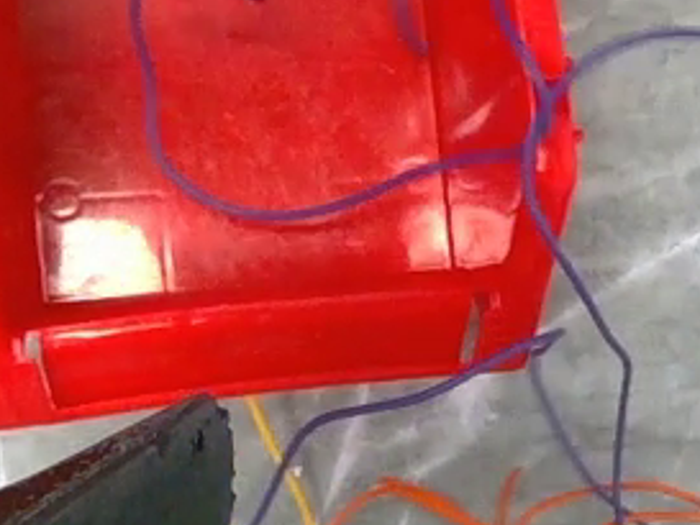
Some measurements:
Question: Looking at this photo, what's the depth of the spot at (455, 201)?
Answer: roughly 0.288m

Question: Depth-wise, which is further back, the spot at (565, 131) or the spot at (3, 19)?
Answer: the spot at (3, 19)

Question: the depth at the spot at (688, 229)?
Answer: roughly 0.303m

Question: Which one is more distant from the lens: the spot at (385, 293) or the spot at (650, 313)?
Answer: the spot at (650, 313)

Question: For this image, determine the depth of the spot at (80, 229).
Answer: roughly 0.282m

